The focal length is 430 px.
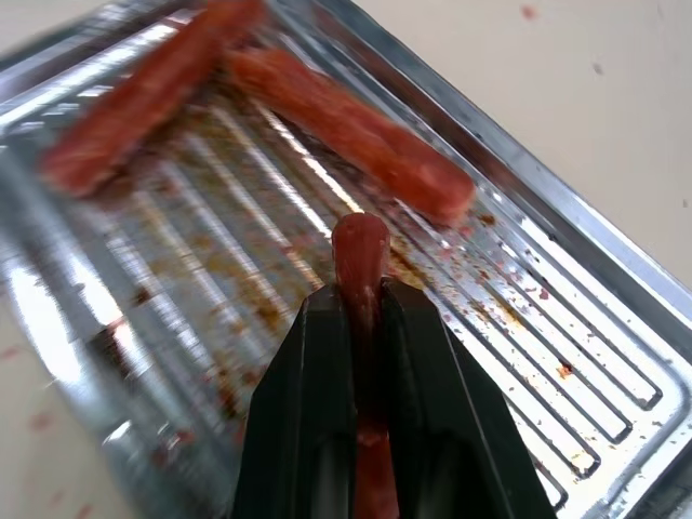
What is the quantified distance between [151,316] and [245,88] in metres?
0.084

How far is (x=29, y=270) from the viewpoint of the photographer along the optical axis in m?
0.129

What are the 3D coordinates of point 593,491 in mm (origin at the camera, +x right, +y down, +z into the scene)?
(67, 62, 111)

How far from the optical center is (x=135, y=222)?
5.38 inches

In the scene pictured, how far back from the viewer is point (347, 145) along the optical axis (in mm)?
140

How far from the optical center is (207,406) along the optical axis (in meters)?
0.118

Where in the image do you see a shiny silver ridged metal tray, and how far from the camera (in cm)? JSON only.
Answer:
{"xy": [604, 357], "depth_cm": 12.5}

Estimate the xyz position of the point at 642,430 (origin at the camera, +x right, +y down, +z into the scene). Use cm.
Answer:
(8.5, 4.9, 11.7)

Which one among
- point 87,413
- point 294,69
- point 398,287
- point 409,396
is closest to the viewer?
point 409,396

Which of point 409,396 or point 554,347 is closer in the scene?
point 409,396

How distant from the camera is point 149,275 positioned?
130mm

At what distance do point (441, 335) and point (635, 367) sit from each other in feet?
0.297

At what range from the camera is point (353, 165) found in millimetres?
146

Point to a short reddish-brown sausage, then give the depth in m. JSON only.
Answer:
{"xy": [361, 253], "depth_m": 0.090}

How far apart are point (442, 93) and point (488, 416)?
121 millimetres

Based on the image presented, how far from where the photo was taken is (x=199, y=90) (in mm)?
150

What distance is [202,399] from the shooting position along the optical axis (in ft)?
0.387

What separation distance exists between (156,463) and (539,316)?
0.383 ft

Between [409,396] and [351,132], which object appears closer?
[409,396]
